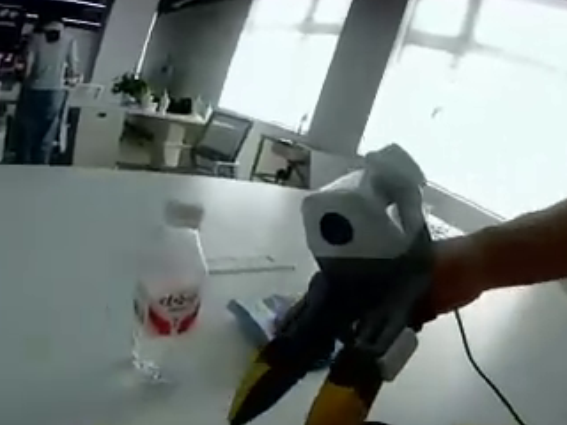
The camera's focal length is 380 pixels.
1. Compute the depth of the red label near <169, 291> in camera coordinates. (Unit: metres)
Around 0.280 metres.
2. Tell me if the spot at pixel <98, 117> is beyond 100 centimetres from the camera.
Yep.
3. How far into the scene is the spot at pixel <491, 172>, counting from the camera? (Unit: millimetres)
Around 2296 millimetres.
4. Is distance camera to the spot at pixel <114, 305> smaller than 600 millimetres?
Yep.
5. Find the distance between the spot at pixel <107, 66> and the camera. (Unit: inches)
Around 197.4 inches.
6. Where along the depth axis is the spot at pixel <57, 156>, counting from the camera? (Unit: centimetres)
Around 254.7 centimetres.
